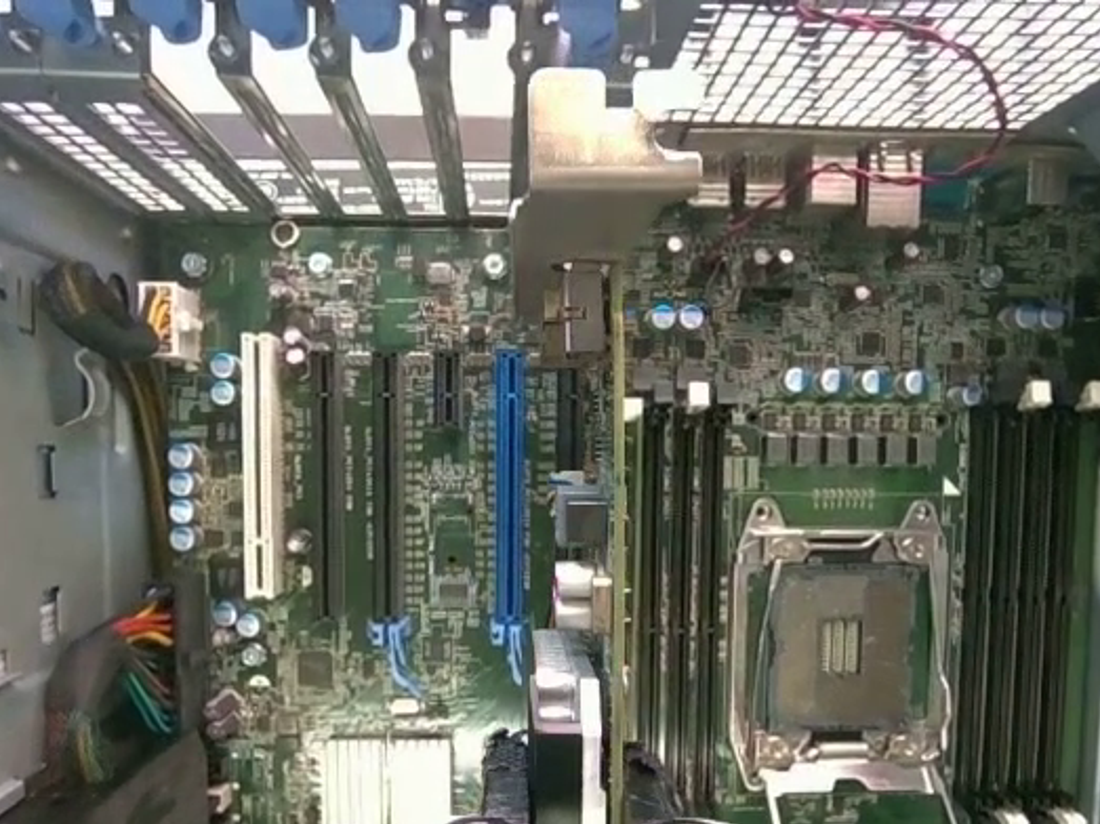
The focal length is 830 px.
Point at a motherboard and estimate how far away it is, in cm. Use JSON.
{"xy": [859, 410], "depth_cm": 28.4}
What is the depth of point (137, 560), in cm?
27.0
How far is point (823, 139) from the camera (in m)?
0.247
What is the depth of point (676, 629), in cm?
28.5
